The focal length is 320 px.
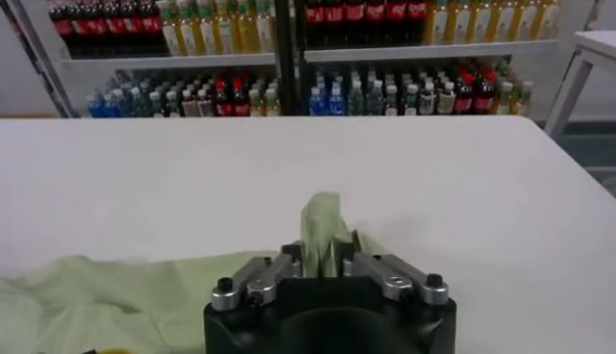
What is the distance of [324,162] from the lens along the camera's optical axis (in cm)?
43.9

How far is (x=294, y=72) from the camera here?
3.742 ft

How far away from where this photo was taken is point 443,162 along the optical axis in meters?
0.423

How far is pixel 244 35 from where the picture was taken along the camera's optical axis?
3.897 ft

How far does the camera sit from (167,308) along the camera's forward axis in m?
0.271

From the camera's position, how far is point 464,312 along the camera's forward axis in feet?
0.835

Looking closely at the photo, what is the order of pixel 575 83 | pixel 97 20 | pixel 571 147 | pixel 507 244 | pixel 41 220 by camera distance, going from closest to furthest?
pixel 507 244
pixel 41 220
pixel 575 83
pixel 97 20
pixel 571 147

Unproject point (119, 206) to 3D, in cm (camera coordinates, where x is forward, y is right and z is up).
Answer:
(38.7, -23.4, -3.1)

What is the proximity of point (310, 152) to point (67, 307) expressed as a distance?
12.52 inches

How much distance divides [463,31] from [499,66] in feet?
1.027

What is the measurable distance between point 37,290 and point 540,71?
1.595m

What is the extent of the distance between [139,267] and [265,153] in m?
0.228

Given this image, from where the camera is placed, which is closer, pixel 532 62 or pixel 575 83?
pixel 575 83

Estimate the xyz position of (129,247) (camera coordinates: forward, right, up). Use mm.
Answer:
(330, -190, -69)

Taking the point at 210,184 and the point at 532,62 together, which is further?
the point at 532,62

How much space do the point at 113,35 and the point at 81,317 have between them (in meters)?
1.309

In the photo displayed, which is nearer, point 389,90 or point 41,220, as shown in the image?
point 41,220

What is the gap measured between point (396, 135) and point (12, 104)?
270.9 centimetres

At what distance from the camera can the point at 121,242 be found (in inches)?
13.27

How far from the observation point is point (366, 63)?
1.390m

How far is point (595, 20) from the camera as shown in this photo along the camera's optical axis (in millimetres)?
967

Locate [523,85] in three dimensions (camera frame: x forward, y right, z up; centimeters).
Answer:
(117.3, 78.4, 35.5)

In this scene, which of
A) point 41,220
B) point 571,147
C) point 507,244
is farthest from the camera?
point 571,147
